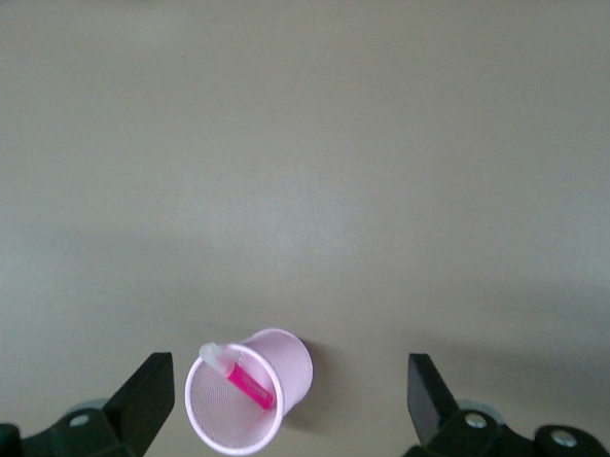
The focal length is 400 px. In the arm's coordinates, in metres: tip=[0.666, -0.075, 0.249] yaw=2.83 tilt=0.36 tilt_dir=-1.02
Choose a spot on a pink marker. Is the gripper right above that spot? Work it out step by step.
Pink marker: pixel (240, 376)
Going straight down, the gripper lands at: (373, 321)
Error right in the picture ≈ -0.115 m
Error up in the picture ≈ -0.044 m
Picture right, in the arm's axes = (cos(yaw), sin(yaw)) = (cos(2.83), sin(2.83)) = (-0.952, 0.307)
Picture up, in the arm's axes = (-sin(yaw), cos(yaw)) = (-0.307, -0.952)
Move = error right × picture right + error up × picture up = -0.115 × (-0.952, 0.307) + (-0.044) × (-0.307, -0.952) = (0.123, 0.007) m
Goal = tip + move = (0.666, -0.075) + (0.123, 0.007) = (0.789, -0.068) m
Distance to move = √(0.123² + 0.007²) = 0.123 m
Lined up (within 0.02 m)? 0.123 ≥ 0.02, so no
